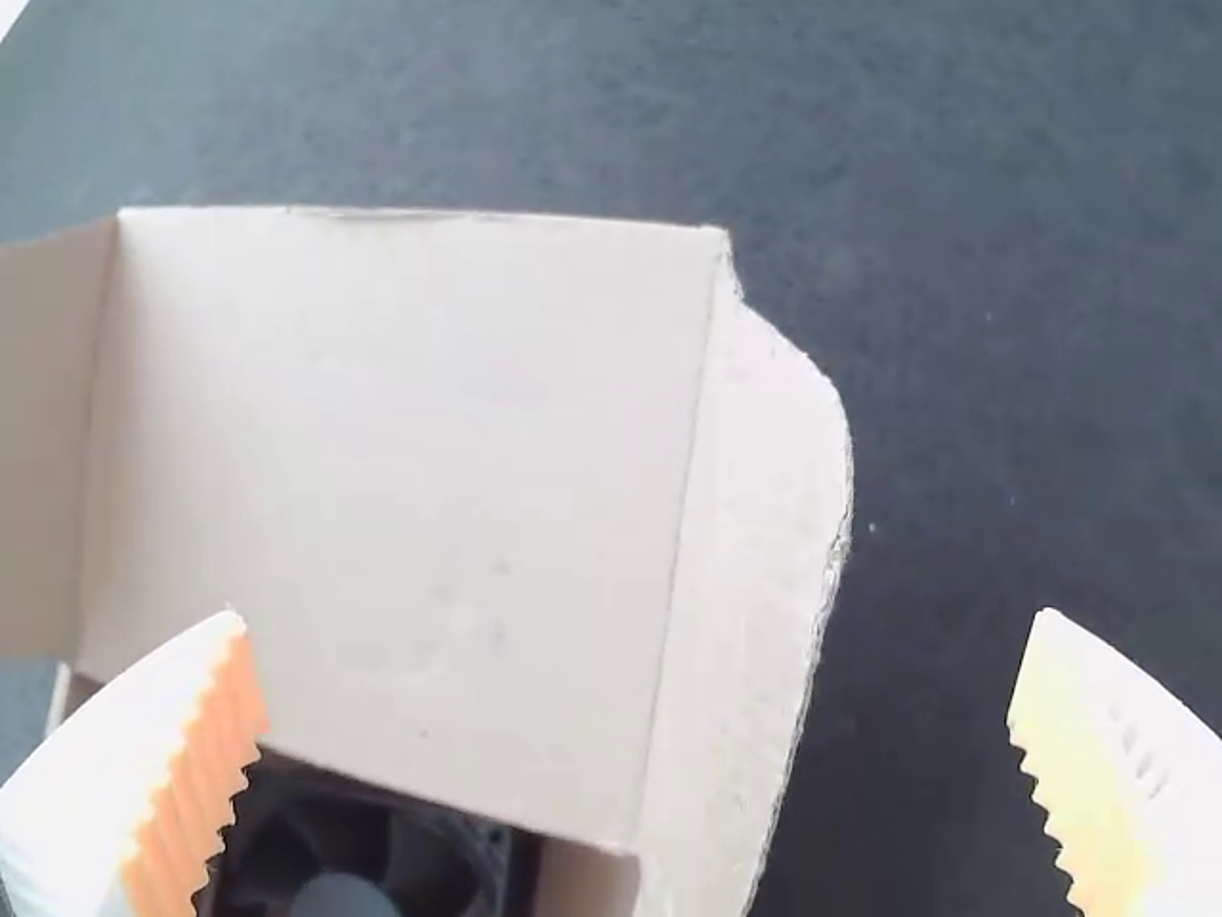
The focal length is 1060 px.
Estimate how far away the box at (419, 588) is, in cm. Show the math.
True size ≈ 12.6 cm
Endpoints: (414, 795), (430, 213)
Size in the image = √((430 − 414)² + (795 − 213)²) = 582 px
Distance from the camera = focal length × true size / size in the image = 1060 × 12.6 / 582 = 22.9 cm
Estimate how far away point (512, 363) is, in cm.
21.2
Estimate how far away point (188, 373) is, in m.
0.234
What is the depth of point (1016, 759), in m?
0.278
